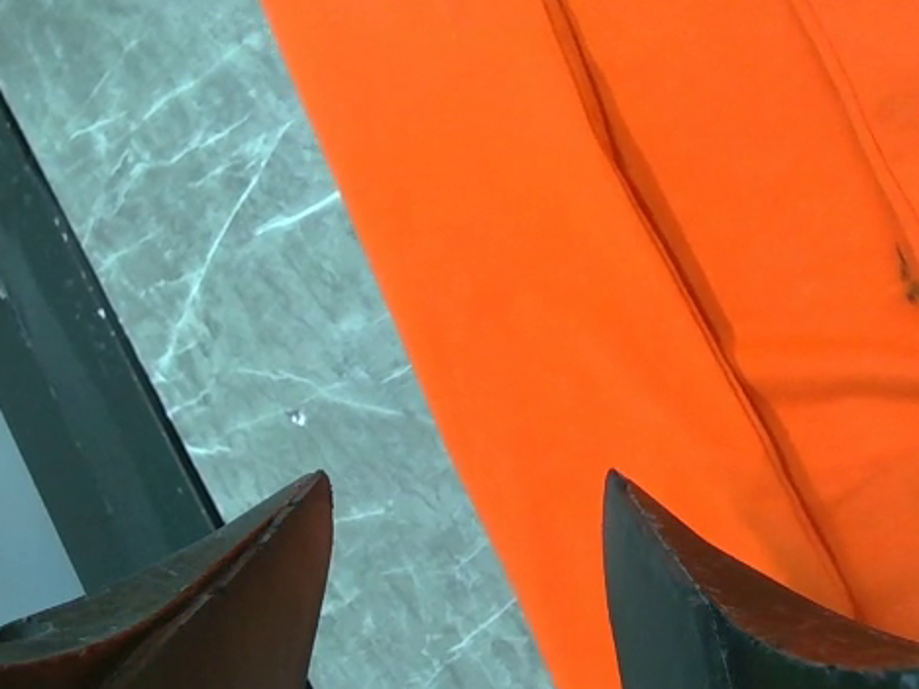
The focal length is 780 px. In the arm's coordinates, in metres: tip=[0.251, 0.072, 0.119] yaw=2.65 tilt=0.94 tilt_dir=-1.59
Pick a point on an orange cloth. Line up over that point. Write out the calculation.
Orange cloth: pixel (725, 212)
Going straight down, the gripper lands at: (654, 438)
Gap right in the image ≈ 0.021 m
Gap up in the image ≈ 0.066 m
Image right, in the arm's axes = (cos(yaw), sin(yaw)) = (cos(2.65), sin(2.65)) = (-0.882, 0.472)
Image up, in the arm's axes = (-sin(yaw), cos(yaw)) = (-0.472, -0.882)
Move = gap right × image right + gap up × image up = 0.021 × (-0.882, 0.472) + 0.066 × (-0.472, -0.882) = (-0.050, -0.048) m
Target = tip + move = (0.251, 0.072) + (-0.050, -0.048) = (0.201, 0.024) m
Distance to move = √((-0.050)² + (-0.048)²) = 0.069 m
Lined up before the move (within 0.02 m)? 0.069 ≥ 0.02, so no
